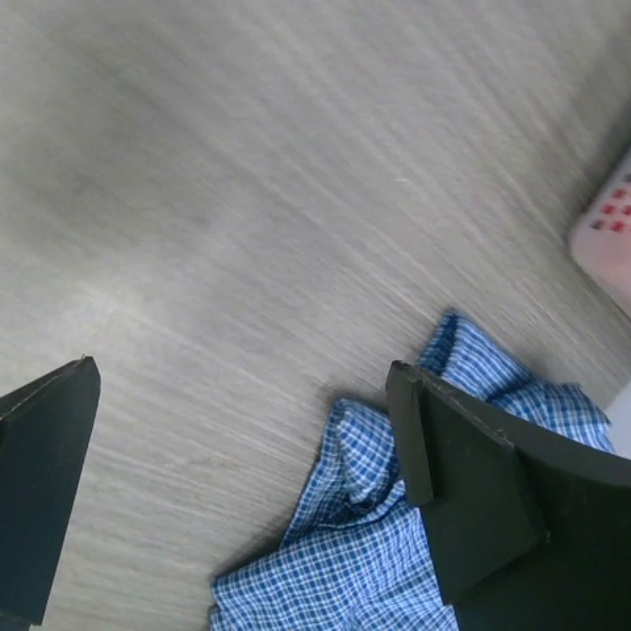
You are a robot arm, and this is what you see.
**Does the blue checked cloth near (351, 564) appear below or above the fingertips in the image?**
below

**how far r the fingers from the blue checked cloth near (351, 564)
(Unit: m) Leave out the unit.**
0.199

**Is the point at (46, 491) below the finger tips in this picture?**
yes

